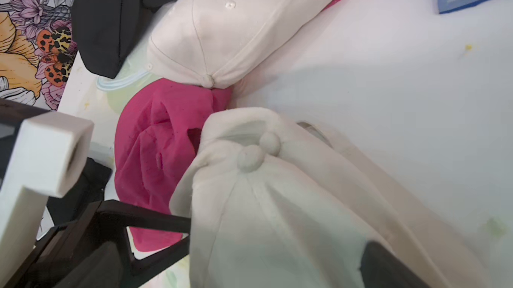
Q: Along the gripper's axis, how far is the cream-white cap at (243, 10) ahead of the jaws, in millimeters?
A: 168
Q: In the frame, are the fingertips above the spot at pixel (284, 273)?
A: yes
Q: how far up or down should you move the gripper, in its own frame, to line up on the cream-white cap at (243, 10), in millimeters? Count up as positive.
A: 59
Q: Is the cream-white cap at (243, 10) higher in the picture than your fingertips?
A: yes
